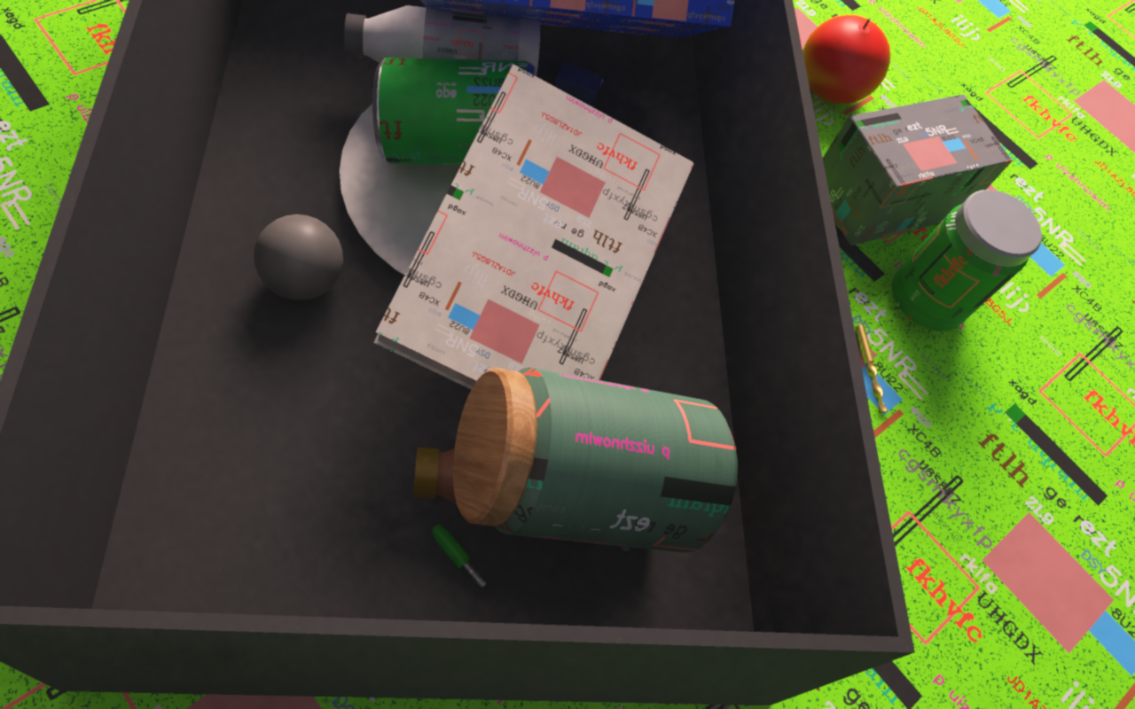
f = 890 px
Input: I'd like the distance from the camera to the box @ (x=909, y=167). Give it in cm.
Output: 67.8
Input: Any idea how far the block @ (x=579, y=83) is from the jar @ (x=966, y=260)? Give it in cm.
Output: 32.8
Input: Need to know if the block @ (x=579, y=83) is further from the camera than the jar @ (x=966, y=260).
Output: yes
Input: camera to the spot at (x=442, y=536) longer than camera to the spot at (x=684, y=265)?
Output: no
Input: Compute the depth of the spot at (x=359, y=290) in camera coordinates. Give it in cm.
Output: 62.4
Input: If I'm looking through this camera, how far away is the spot at (x=378, y=589)? Give it in cm.
Output: 52.9
Input: The spot at (x=847, y=603) is how far from the camera? Give it in cm.
Output: 44.6
